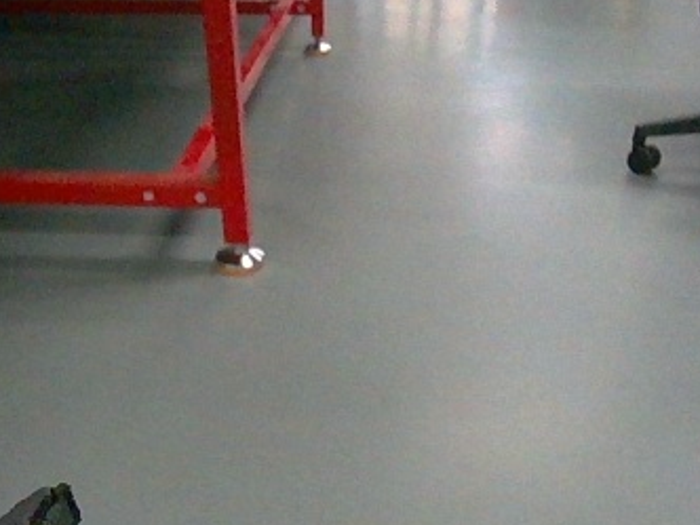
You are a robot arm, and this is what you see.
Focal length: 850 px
distance from camera to the spot at pixel x=243, y=275	1.35 meters.
distance from camera to the spot at pixel x=262, y=251	1.39 meters.
distance from camera to the spot at pixel x=192, y=251	1.42 meters.
distance from camera to the spot at pixel x=273, y=264	1.38 meters.
distance from camera to the spot at pixel x=176, y=277	1.34 meters.
distance from camera to the spot at pixel x=154, y=275	1.34 meters.
the spot at pixel x=237, y=119 range from camera	1.24 meters.
est. distance the spot at pixel x=262, y=251 to the spot at pixel x=237, y=119	0.24 meters.
